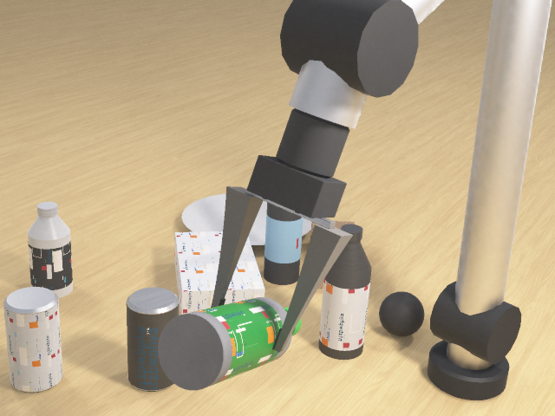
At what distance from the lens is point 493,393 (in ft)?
3.515

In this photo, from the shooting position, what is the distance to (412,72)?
9.416 ft

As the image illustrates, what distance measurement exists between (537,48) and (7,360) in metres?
0.785

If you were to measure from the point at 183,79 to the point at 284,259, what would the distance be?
4.615 feet

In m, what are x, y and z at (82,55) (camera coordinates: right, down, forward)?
(-0.680, -0.531, 2.839)

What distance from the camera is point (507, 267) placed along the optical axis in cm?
103.1

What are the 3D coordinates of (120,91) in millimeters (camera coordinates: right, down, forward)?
(-469, -348, 2425)

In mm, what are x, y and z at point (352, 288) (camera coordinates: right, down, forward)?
(102, 109, 1102)

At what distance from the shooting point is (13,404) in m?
1.014

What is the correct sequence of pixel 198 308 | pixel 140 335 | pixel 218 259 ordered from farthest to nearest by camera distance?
pixel 218 259 > pixel 198 308 > pixel 140 335

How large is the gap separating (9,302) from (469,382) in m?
0.594

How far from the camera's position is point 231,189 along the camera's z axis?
2.430 ft

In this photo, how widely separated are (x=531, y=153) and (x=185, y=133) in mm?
884

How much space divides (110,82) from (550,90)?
1445mm

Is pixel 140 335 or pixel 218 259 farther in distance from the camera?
pixel 218 259

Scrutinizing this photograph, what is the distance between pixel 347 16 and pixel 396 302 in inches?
23.98

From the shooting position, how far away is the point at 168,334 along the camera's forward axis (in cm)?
67.5

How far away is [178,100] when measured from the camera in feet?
7.744

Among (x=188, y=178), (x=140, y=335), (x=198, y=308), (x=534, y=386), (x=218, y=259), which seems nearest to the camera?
(x=140, y=335)

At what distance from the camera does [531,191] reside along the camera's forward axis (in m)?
1.813

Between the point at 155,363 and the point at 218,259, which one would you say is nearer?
the point at 155,363

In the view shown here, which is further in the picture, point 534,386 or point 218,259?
point 218,259

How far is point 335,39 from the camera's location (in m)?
0.665
